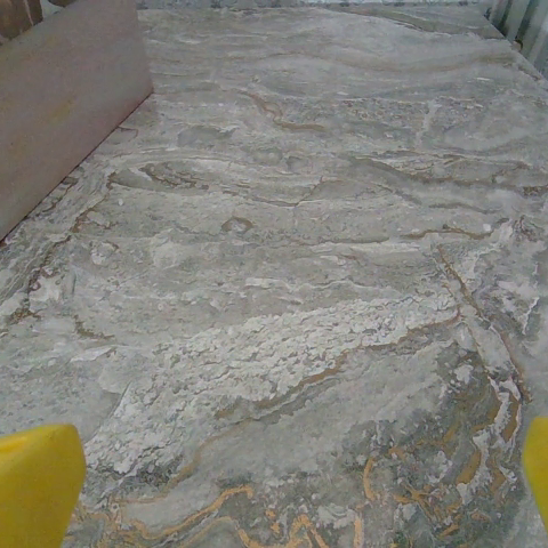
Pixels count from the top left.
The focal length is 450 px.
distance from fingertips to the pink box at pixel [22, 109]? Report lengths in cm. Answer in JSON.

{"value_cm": 19.3}

